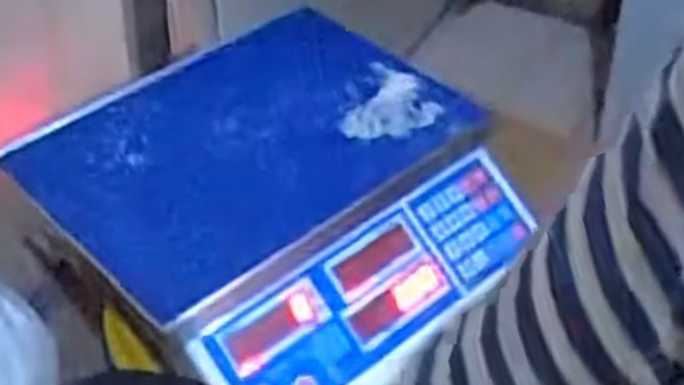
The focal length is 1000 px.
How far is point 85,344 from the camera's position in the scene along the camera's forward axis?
925mm

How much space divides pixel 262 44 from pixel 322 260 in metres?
0.200

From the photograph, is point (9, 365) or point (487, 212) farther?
point (487, 212)

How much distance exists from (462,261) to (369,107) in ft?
0.439

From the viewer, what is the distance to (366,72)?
77.0cm

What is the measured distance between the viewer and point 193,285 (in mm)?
716

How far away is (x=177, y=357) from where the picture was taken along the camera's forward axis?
2.092 feet

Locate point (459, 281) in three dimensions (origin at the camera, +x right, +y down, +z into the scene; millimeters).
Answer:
(82, 62, 704)

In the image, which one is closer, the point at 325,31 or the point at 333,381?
the point at 333,381

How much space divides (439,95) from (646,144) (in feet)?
1.729

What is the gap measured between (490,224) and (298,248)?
0.516 feet

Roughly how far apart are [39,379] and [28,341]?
2.7cm

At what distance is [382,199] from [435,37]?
0.859 meters

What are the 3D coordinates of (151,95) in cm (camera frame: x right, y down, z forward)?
(-14.6, -7.4, 76.5)

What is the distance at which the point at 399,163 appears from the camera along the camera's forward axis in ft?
2.421

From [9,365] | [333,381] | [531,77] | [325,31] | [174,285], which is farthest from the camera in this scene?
[531,77]

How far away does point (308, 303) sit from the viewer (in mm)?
661

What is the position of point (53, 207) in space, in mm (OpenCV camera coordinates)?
(-204, 10, 711)

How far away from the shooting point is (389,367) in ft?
2.172

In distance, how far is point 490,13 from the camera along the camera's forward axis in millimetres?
1533

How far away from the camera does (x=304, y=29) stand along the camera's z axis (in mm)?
789

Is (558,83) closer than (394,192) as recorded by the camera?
No

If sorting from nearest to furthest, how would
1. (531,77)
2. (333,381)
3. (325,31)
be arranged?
1. (333,381)
2. (325,31)
3. (531,77)
